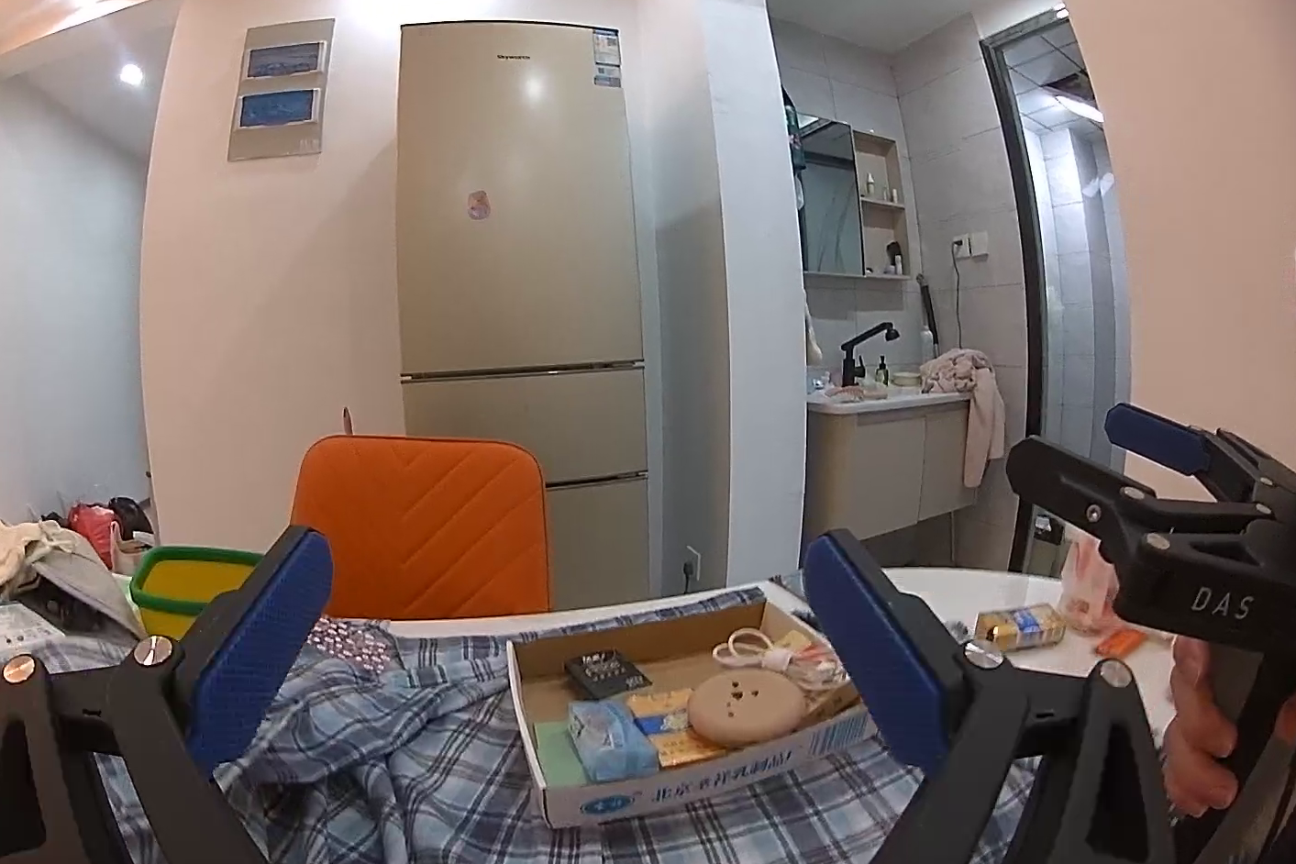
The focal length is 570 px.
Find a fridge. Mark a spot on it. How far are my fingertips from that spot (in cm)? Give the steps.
Where the fingertips would meet: pixel (563, 514), depth ≈ 13.1 cm
Fridge: pixel (518, 249), depth ≈ 117.3 cm
Ahead = object depth − fingertip depth = 117.3 − 13.1 = 104.2 cm
Right of the fingertips ≈ -9.6 cm
Down from the fingertips ≈ -28.3 cm
Distance = √(ahead² + right² + down²) = √(104.2² + (-9.6)² + (-28.3)²) = 108.4 cm
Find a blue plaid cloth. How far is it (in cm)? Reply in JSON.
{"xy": [385, 792], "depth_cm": 25.3}
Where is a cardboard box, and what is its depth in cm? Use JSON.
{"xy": [670, 651], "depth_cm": 44.8}
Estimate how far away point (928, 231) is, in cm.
196.3
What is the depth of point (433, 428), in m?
1.146
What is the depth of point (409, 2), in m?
1.580
